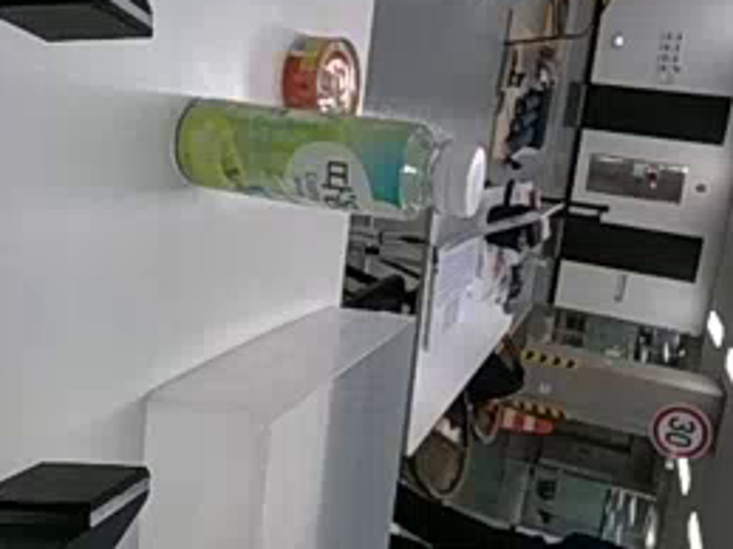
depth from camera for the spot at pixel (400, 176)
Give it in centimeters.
32.0 centimeters.
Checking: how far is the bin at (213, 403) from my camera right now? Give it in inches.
15.3 inches.
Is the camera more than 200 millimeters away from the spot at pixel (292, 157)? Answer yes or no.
Yes.
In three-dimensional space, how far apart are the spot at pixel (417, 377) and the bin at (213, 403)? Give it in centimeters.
98.4 centimeters.
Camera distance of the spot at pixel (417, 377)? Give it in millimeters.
1340 millimeters.
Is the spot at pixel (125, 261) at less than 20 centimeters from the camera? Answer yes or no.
No.
